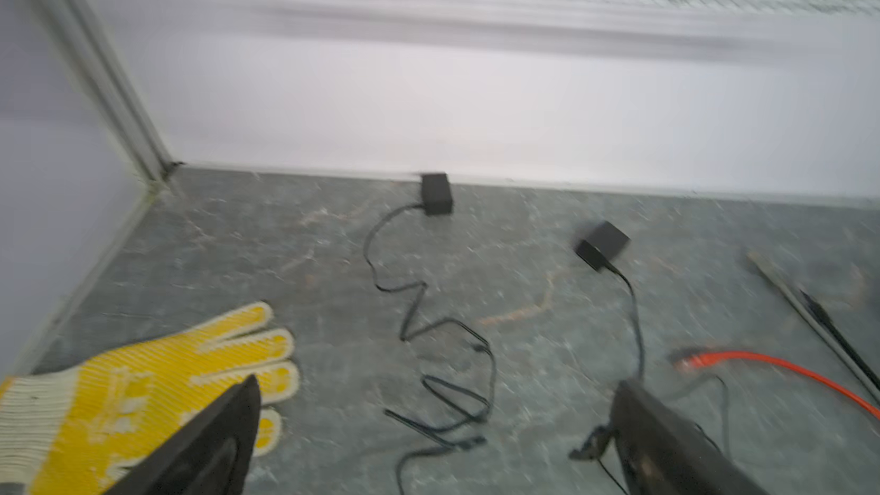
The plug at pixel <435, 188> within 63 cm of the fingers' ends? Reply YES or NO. YES
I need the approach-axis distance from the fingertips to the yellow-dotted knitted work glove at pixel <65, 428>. I'd say 11.8 cm.
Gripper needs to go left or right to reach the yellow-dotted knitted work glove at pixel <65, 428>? Left!
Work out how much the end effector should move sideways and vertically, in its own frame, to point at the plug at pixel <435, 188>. The in-plane displacement from the gripper axis to the plug at pixel <435, 188> amounts to 1.7 cm to the right and 10.1 cm down.
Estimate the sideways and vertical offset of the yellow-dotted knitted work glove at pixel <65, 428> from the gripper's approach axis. You'd move 28.0 cm to the left and 18.6 cm down.
